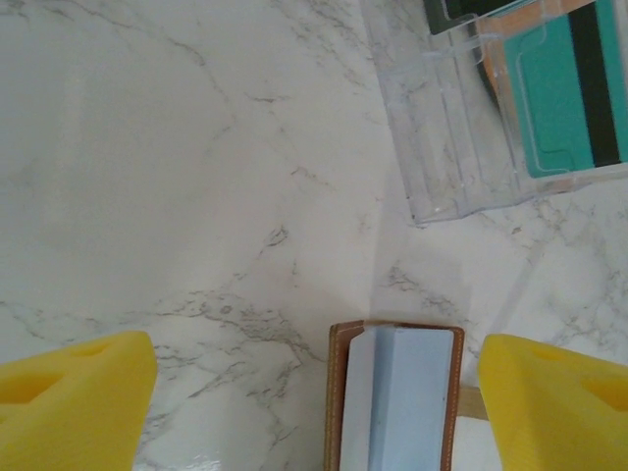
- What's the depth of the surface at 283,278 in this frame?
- 20.0 cm
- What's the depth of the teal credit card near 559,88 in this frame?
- 22.3 cm
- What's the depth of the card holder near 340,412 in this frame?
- 16.5 cm
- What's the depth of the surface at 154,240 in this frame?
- 16.7 cm
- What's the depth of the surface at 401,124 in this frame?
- 25.2 cm
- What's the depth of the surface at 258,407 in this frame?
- 19.0 cm
